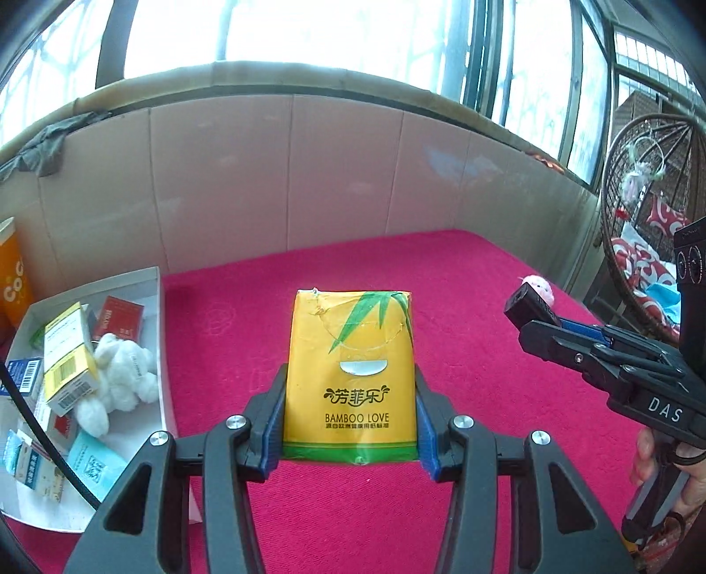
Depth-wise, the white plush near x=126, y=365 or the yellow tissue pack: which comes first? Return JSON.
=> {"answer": "yellow tissue pack"}
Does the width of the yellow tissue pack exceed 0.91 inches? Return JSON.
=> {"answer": true}
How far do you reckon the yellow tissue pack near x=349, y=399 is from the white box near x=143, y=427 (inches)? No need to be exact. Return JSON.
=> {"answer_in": 8}
